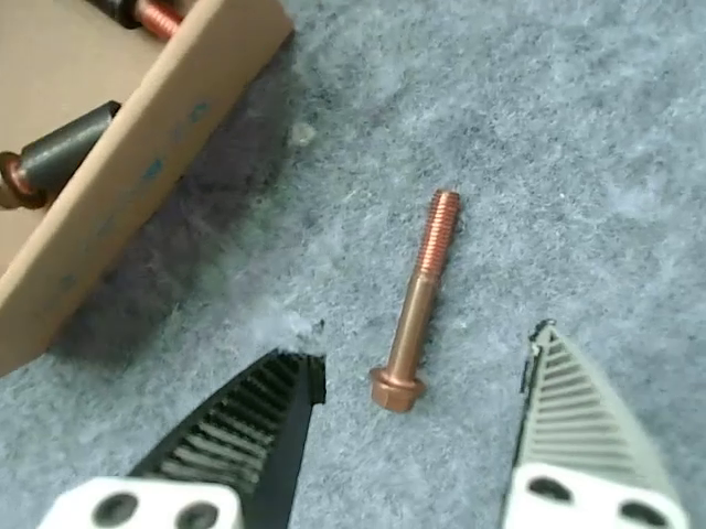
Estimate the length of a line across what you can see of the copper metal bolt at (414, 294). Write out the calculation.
True size ~ 7.3 cm
Endpoints: (391, 410), (435, 191)
Size in pixels = sqrt((435 - 391)**2 + (410 - 191)**2) = 223 px
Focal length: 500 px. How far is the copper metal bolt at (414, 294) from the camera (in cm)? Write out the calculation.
Distance = focal length * true size / size in pixels = 500 * 7.3 / 223 = 16.4 cm
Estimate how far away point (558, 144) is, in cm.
16.1
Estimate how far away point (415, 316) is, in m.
0.165
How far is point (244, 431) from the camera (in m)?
0.094
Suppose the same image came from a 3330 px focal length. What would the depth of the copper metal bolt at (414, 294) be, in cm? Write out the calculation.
Distance = focal length * true size / size in pixels = 3330 * 7.3 / 223 = 109.0 cm
